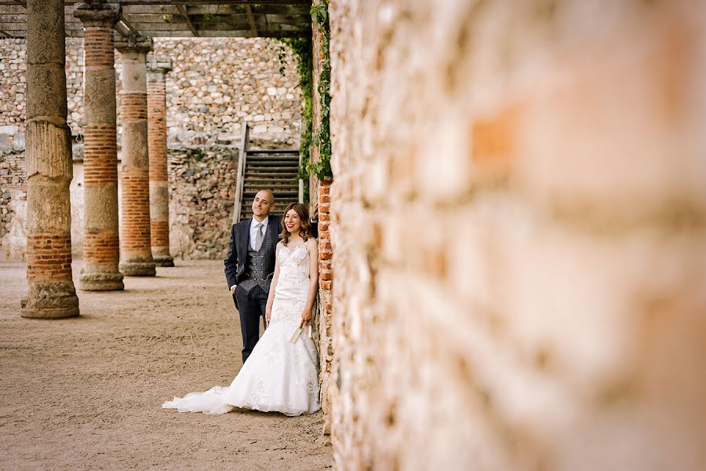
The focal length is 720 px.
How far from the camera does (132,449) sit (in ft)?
12.8

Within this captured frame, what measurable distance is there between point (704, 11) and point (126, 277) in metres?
14.6

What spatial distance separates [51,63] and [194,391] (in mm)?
5365

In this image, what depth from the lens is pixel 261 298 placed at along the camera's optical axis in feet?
17.8

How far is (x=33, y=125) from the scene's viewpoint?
8719 mm

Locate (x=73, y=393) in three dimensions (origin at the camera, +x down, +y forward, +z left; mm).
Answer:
(1151, 5219, 2036)

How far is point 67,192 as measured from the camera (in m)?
9.01

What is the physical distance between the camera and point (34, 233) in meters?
8.84

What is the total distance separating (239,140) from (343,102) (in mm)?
18811

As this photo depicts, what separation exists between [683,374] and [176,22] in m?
14.2

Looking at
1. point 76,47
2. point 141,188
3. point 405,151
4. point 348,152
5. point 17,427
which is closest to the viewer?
point 405,151

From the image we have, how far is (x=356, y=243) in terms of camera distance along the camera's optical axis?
165 centimetres

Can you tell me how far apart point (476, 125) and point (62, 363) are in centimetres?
625

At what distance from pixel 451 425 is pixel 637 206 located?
0.42 meters

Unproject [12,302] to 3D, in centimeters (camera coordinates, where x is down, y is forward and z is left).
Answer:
(96, 1022, 486)

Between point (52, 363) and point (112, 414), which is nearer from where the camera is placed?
point (112, 414)

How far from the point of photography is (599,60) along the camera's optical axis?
0.51 meters

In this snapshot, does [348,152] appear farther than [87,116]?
No

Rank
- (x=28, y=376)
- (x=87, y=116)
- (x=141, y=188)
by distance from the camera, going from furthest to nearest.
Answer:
1. (x=141, y=188)
2. (x=87, y=116)
3. (x=28, y=376)

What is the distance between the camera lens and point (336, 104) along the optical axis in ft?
7.14

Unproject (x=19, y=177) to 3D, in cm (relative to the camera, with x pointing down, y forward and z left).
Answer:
(-158, 1933, 900)

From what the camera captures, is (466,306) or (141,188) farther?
(141,188)

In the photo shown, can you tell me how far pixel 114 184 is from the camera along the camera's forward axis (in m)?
11.9
